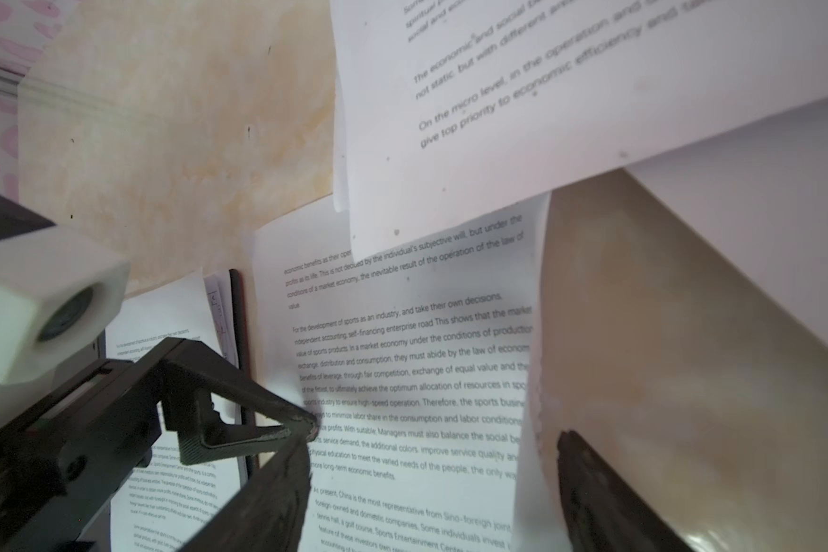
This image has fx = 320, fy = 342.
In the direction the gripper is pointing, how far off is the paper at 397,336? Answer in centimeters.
5.6

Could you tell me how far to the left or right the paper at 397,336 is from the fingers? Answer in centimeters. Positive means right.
-1.4

